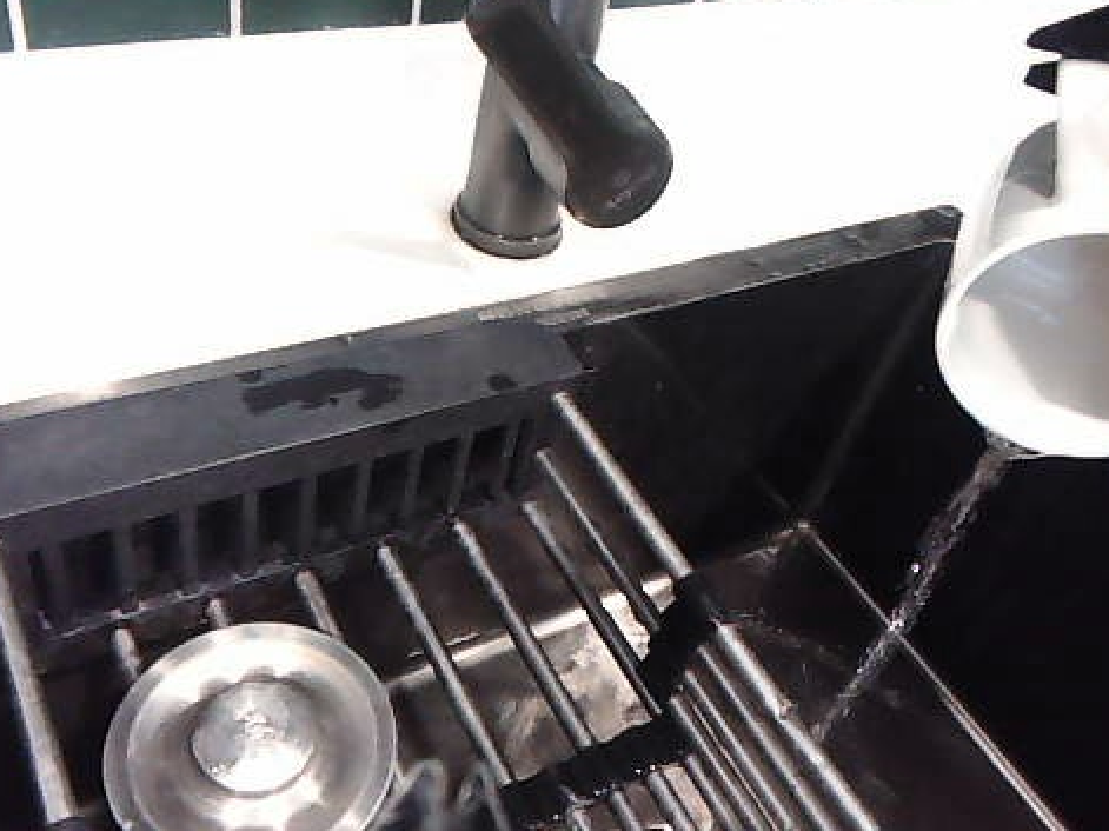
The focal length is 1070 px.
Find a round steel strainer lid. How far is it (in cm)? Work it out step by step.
Position in the image: (250, 745)
Opposite edges: (104, 755), (394, 755)
Span in pixels = 394 - 104 = 290 px
Physical span ≈ 8.6 cm
Distance from the camera = focal length · physical span / span in pixels = 1070 · 8.6 / 290 = 31.7 cm
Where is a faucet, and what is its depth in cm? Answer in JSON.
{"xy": [566, 140], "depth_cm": 35.0}
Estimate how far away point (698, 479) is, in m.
0.54
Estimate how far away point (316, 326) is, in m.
0.39
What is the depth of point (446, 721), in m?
0.37
